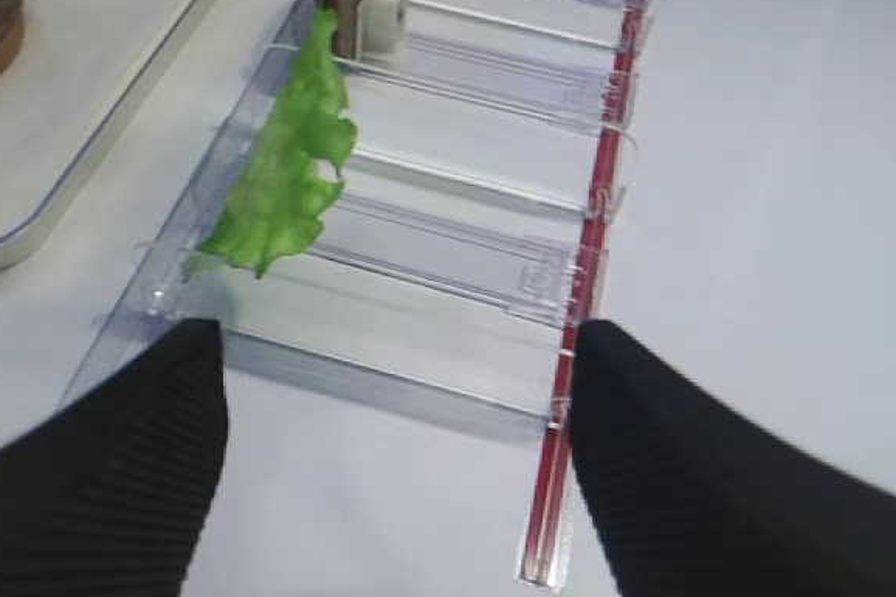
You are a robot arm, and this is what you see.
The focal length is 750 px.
Calculate the end-effector-frame translation, excluding approach, that aligns the gripper with the red strip seen at x=557, y=450.
59 millimeters right and 119 millimeters down, roughly.

Tool tip moves 79 millimeters along its heading. Still short of the red strip seen at x=557, y=450 afterwards? Write 1 for yes and 0 for no.
1

